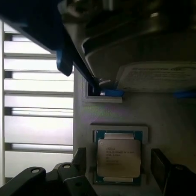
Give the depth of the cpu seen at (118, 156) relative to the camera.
16.3 cm
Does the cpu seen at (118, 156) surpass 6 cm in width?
no
